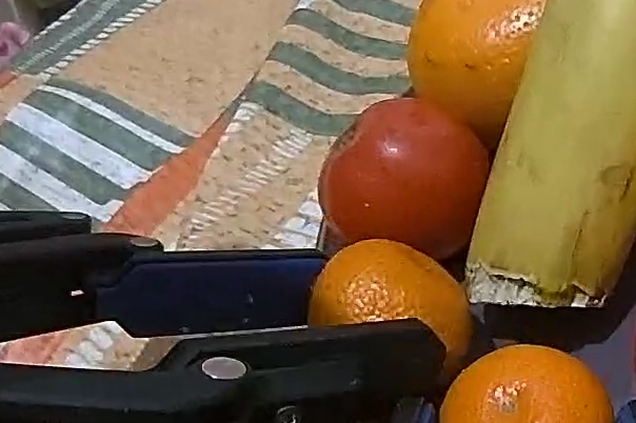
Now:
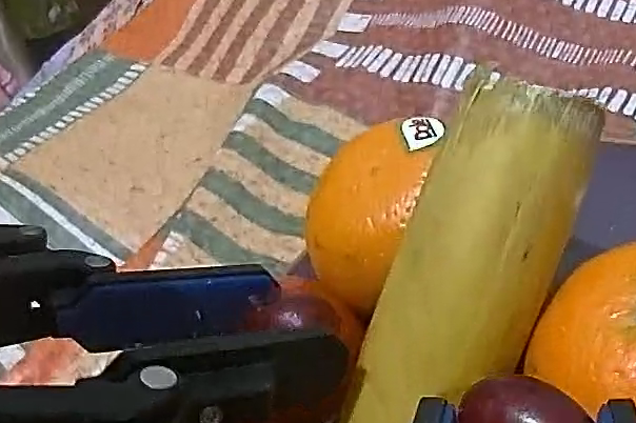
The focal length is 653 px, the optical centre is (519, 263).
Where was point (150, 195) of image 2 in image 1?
[209, 83]
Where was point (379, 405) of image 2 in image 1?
[533, 186]
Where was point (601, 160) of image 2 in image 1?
out of view
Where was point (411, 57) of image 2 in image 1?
out of view
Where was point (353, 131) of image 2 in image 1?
out of view
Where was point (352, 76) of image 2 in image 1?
out of view
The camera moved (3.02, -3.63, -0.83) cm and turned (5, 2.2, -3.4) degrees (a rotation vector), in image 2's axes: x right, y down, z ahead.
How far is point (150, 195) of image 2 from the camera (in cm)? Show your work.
In image 1: (209, 83)
Lens distortion: too large to triangulate
Depth ≈ 28.6 cm
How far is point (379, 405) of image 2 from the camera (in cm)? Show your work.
In image 1: (533, 186)
Lens distortion: small
With the camera's turn undone = (533, 186) rotated by (-5, -2.2, 3.4) degrees = (511, 244)
Parallax in y = 244 - 405 = -161 px
Pixels from centre = 244 - 263 = -19 px
Depth = (focal length · move down - pixels from centre · move ahead) / parallax = (653 · (-3.63) - (-19) · (-0.83)) / (-161) = (-2370.39 - 15.77) / (-161) = -2386.16 / (-161) = 14.8 cm
